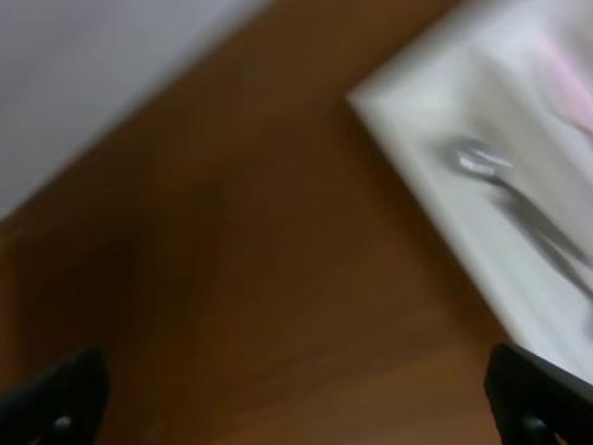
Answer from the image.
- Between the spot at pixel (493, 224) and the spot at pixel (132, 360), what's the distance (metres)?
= 0.425
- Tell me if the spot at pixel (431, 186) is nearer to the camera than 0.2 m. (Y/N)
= N
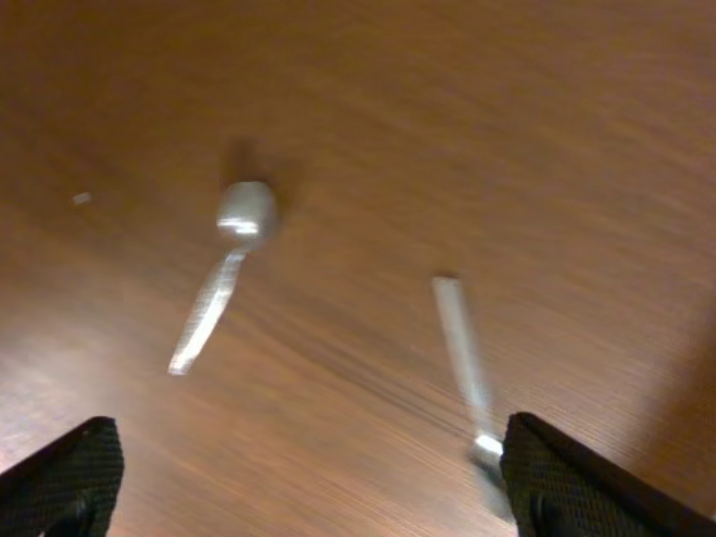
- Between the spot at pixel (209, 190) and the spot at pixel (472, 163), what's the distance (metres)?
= 0.145
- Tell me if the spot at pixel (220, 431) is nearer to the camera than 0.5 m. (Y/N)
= Y
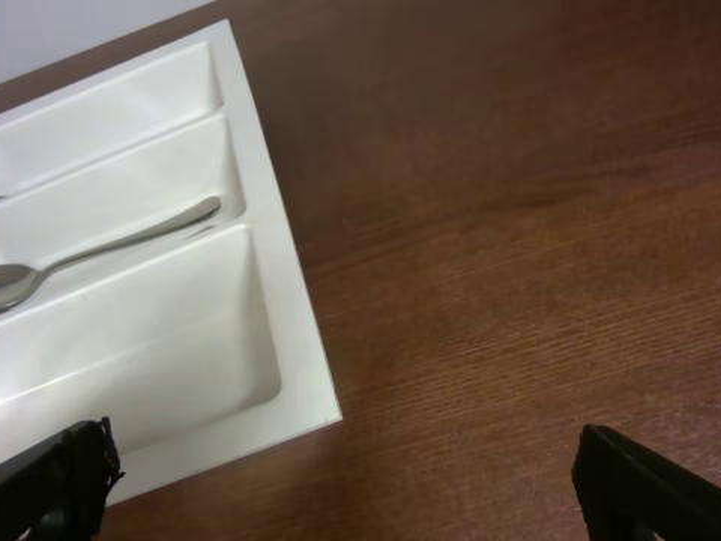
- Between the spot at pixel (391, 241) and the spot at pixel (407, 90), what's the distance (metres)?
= 0.139
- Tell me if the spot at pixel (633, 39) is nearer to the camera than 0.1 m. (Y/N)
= N
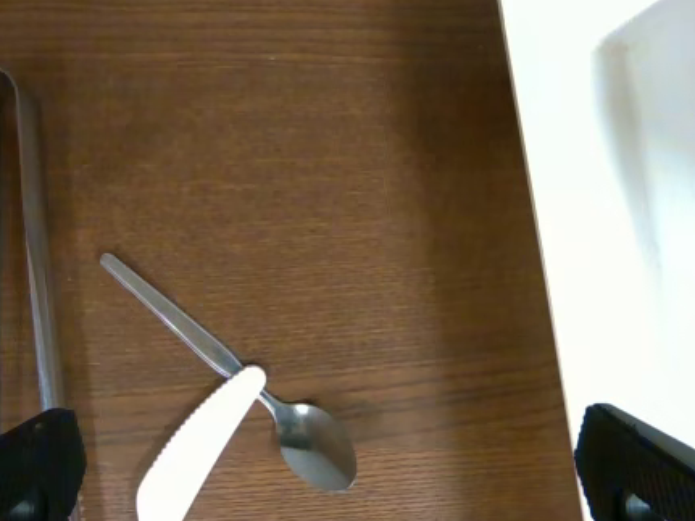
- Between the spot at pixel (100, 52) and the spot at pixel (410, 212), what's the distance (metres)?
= 0.157
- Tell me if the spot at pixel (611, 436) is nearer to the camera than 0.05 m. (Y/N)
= N
